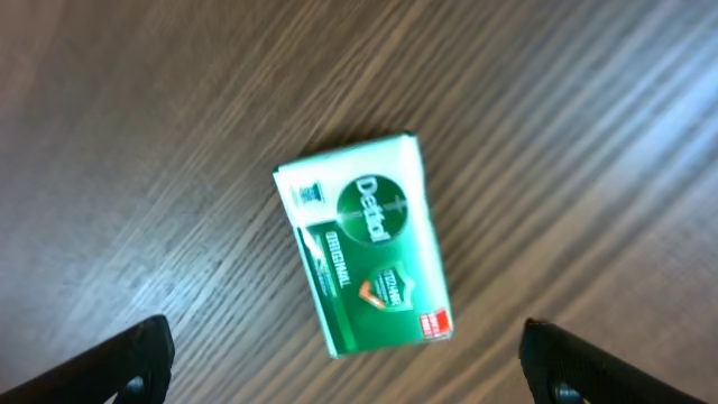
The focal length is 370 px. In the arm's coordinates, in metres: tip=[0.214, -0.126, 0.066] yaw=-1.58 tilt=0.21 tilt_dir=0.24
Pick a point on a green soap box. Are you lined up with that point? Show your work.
Green soap box: at (365, 258)
Spot straight below the gripper: (363, 259)
Gap right in the image ≈ 0.001 m
Gap up in the image ≈ 0.000 m
Image right, in the arm's axes = (cos(yaw), sin(yaw)) = (cos(-1.58), sin(-1.58)) = (-0.009, -1.000)
Image up, in the arm's axes = (-sin(yaw), cos(yaw)) = (1.000, -0.009)
Move = gap right × image right + gap up × image up = 0.001 × (-0.009, -1.000) + 0.000 × (1.000, -0.009) = (0.000, -0.001) m
Goal = tip + move = (0.214, -0.126) + (0.000, -0.001) = (0.214, -0.127) m
Length of the move = √(0.000² + (-0.001)²) = 0.001 m
Lined up (within 0.02 m)? 0.001 < 0.02, so yes
